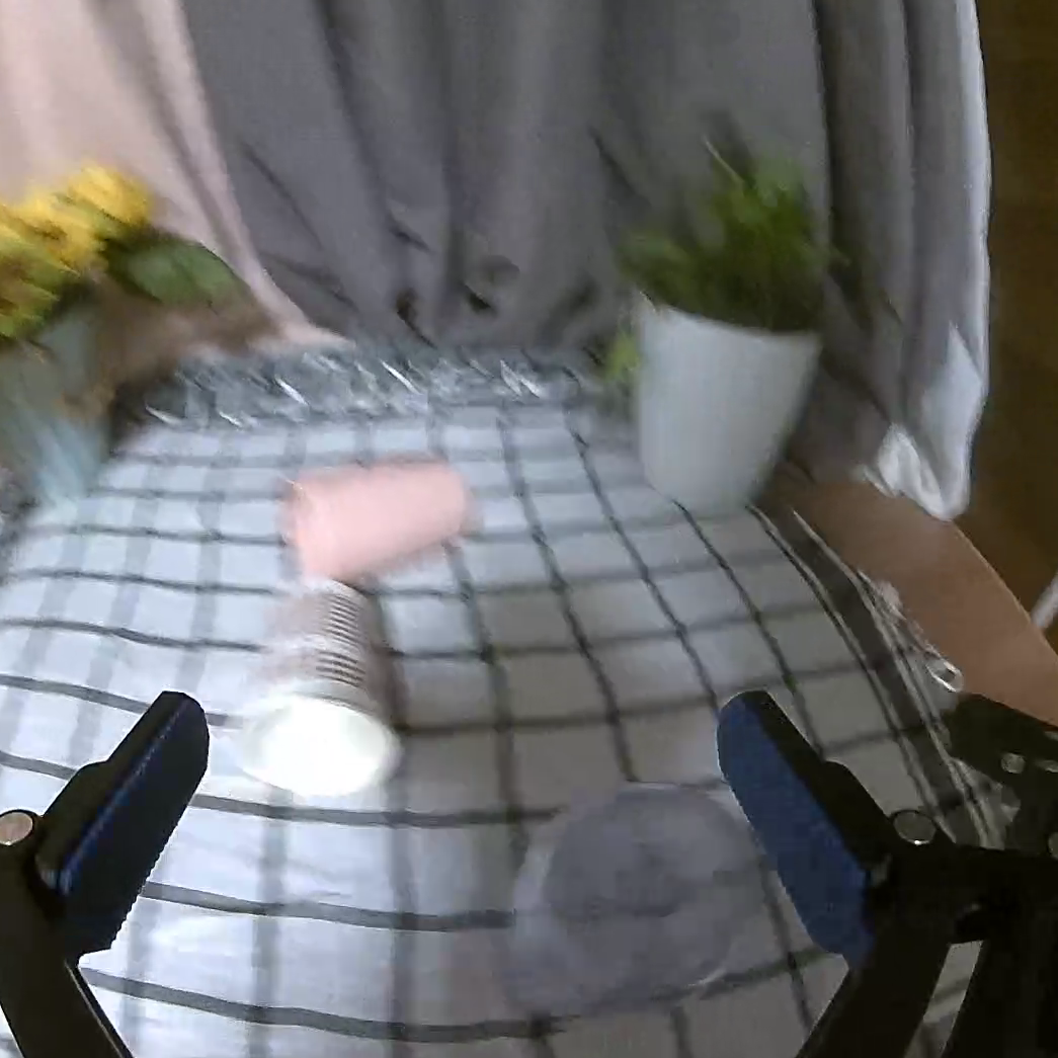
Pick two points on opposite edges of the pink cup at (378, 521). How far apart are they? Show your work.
Real size ≈ 6.4 cm
Endpoints: (370, 467), (385, 569)
Size in pixels = √((385 − 370)² + (569 − 467)²) = 103 px
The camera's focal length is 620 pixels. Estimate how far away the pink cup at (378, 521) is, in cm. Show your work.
Depth = focal length × real size / size in pixels = 620 × 6.4 / 103 = 38.5 cm
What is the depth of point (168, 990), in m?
0.190
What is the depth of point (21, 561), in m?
0.404
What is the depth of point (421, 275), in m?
0.529
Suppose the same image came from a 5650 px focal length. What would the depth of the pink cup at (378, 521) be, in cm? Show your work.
Depth = focal length × real size / size in pixels = 5650 × 6.4 / 103 = 351.1 cm
